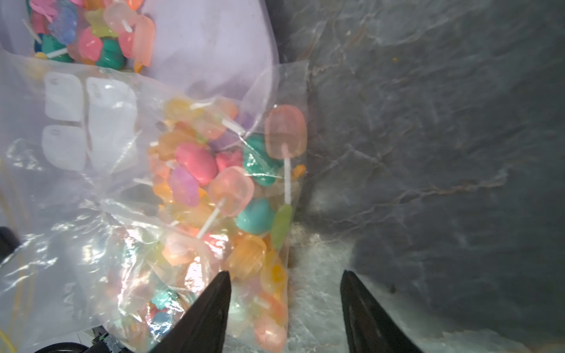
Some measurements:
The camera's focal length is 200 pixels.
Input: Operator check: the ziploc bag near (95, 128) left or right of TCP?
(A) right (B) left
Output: B
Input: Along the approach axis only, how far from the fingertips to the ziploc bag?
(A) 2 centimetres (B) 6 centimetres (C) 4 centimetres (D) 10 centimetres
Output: B
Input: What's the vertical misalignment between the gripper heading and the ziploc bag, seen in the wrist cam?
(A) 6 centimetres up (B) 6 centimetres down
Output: A
